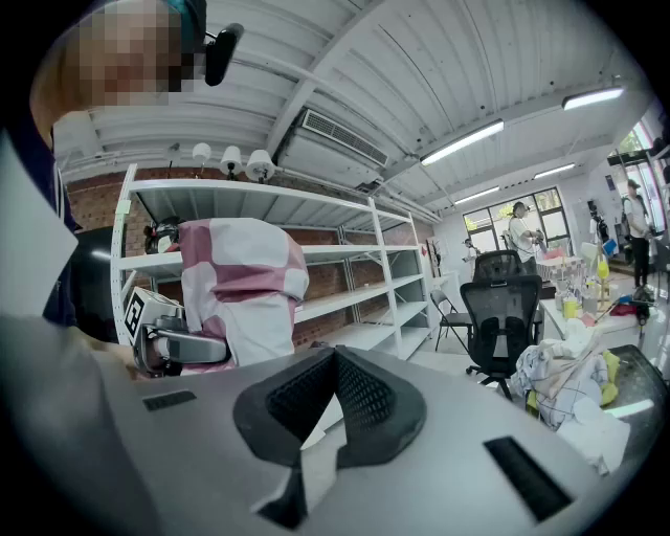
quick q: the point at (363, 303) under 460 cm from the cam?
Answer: Yep.
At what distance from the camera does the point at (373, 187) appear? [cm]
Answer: 241.2 cm, roughly.
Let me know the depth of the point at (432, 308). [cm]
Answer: It's roughly 215.6 cm from the lens.
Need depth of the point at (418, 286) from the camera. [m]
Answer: I'd estimate 2.288 m.
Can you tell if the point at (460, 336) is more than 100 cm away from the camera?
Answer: Yep.
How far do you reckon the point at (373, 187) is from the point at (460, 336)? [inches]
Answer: roughly 104.5 in
